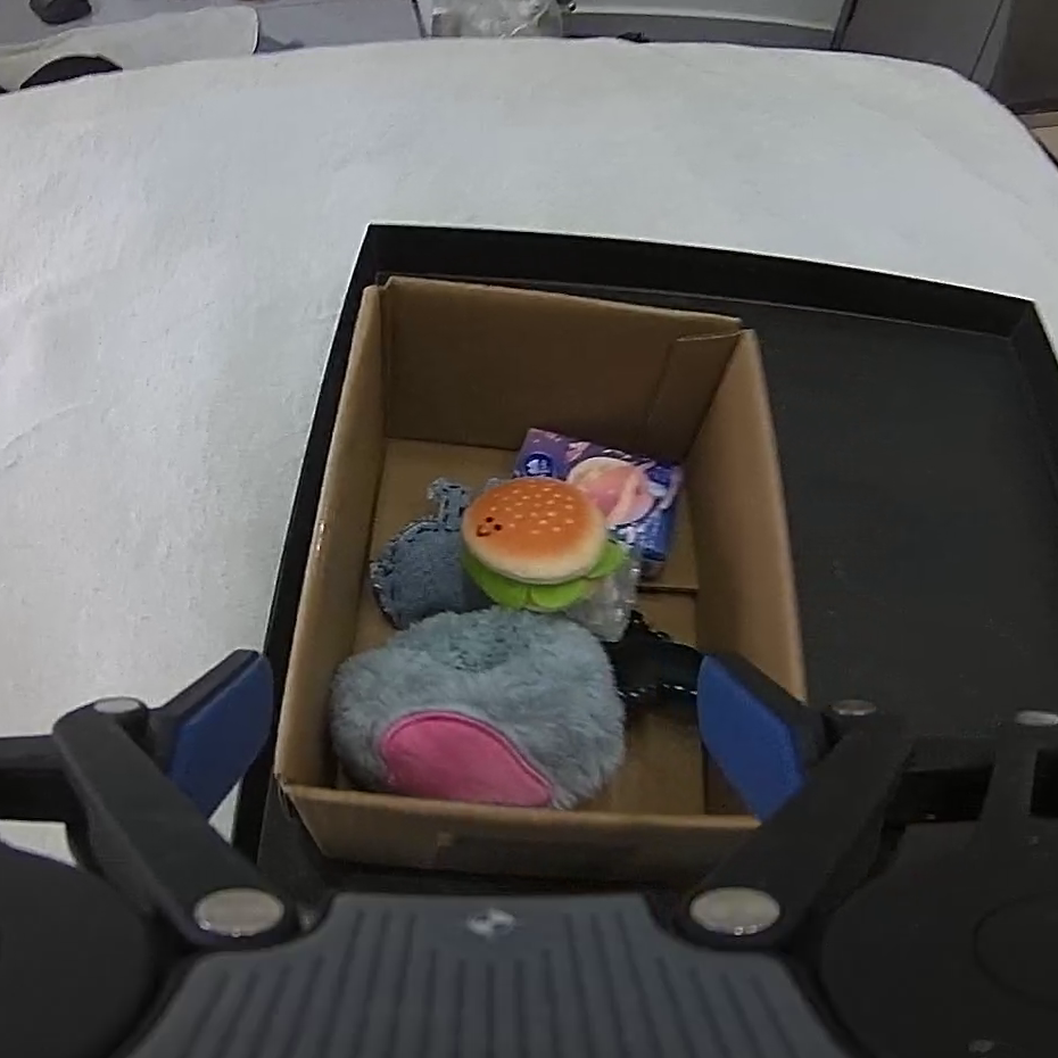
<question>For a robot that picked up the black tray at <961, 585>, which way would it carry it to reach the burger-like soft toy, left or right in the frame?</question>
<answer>Left</answer>
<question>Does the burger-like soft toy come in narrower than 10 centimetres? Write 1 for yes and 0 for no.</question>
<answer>1</answer>
